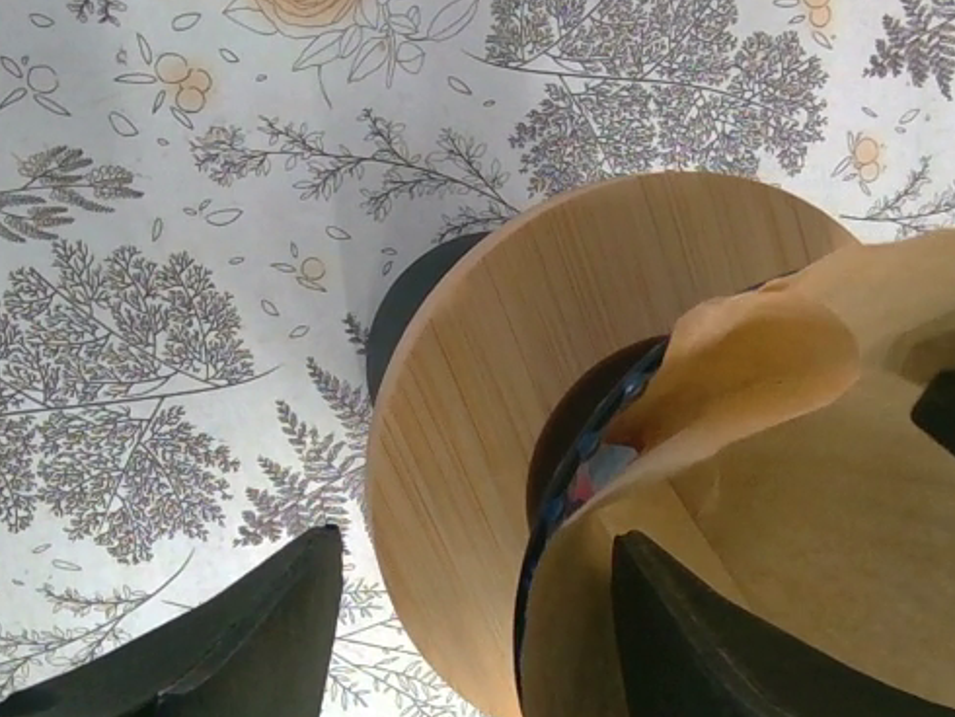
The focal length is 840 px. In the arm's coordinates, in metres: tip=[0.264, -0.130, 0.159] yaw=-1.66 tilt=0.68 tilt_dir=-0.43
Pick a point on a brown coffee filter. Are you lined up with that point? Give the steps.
Brown coffee filter: at (792, 490)
Where the gripper would land if lowered vertically: (477, 541)
Error right in the picture ≈ 0.055 m
Error up in the picture ≈ 0.009 m
Picture right, in the arm's axes = (cos(yaw), sin(yaw)) = (cos(-1.66), sin(-1.66)) = (-0.089, -0.996)
Picture up, in the arm's axes = (-sin(yaw), cos(yaw)) = (0.996, -0.089)
Move = error right · picture right + error up · picture up = 0.055 · (-0.089, -0.996) + 0.009 · (0.996, -0.089) = (0.004, -0.056) m
Goal = tip + move = (0.264, -0.130) + (0.004, -0.056) = (0.268, -0.186) m
Length of the move = √(0.004² + (-0.056)²) = 0.056 m
Lined up (within 0.02 m)? 0.056 ≥ 0.02, so no
